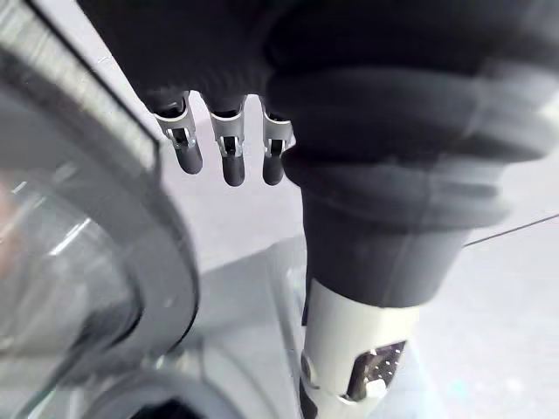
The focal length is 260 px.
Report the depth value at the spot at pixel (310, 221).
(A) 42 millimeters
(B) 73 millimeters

B

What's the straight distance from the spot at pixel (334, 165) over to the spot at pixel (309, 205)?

14 millimeters

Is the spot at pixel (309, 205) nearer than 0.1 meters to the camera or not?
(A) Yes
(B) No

A

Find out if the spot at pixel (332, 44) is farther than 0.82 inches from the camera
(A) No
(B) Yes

B

